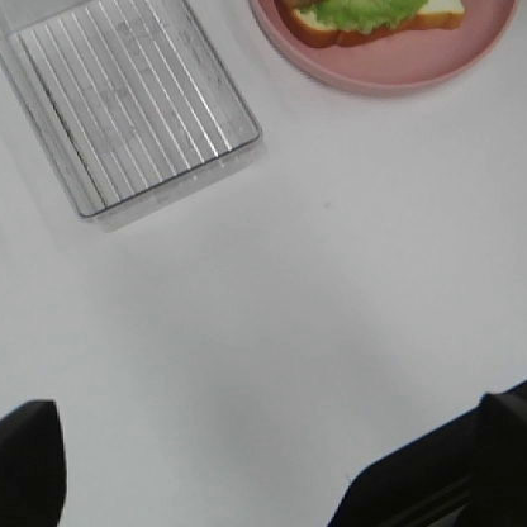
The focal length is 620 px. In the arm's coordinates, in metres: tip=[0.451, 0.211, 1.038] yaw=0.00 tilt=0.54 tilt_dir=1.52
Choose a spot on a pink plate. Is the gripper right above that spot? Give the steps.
Pink plate: at (403, 62)
Spot straight below the gripper: (242, 404)
Error right in the image ≈ 0.118 m
Error up in the image ≈ 0.256 m
Image right, in the arm's axes = (cos(yaw), sin(yaw)) = (cos(0.00), sin(0.00)) = (1.000, 0.000)
Image up, in the arm's axes = (-sin(yaw), cos(yaw)) = (0.000, 1.000)
Move = error right × image right + error up × image up = 0.118 × (1.000, 0.000) + 0.256 × (0.000, 1.000) = (0.118, 0.256) m
Goal = tip + move = (0.451, 0.211) + (0.118, 0.256) = (0.569, 0.467) m
Distance to move = √(0.118² + 0.256²) = 0.282 m
Lined up (within 0.02 m)? 0.282 ≥ 0.02, so no
